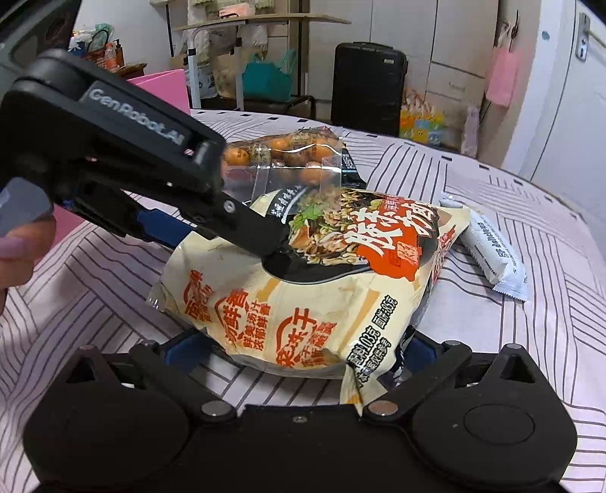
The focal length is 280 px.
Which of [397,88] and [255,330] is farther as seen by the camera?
[397,88]

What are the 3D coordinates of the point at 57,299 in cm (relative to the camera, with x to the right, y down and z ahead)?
(-19.8, 2.9, 16.7)

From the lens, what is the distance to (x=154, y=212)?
0.156 metres

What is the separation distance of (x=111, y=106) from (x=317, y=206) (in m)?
0.123

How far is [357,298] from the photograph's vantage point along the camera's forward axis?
0.346ft

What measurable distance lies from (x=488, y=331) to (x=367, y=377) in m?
0.115

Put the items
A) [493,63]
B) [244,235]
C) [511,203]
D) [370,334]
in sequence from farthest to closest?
[493,63], [511,203], [244,235], [370,334]

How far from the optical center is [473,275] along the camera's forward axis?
184mm

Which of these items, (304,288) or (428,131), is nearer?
(304,288)

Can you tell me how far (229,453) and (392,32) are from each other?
172.9cm

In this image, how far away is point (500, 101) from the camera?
81.3cm

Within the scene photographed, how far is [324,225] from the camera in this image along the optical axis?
0.488 ft

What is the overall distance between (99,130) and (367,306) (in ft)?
0.364

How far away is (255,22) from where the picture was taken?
26.42 inches

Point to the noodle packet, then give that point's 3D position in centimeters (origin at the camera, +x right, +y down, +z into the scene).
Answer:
(322, 296), at (0.9, 1.3, 11.2)

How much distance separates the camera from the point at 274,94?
131.8 centimetres

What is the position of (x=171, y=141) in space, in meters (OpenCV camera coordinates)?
(-0.042, -0.040, 0.080)

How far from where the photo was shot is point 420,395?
5.9 cm
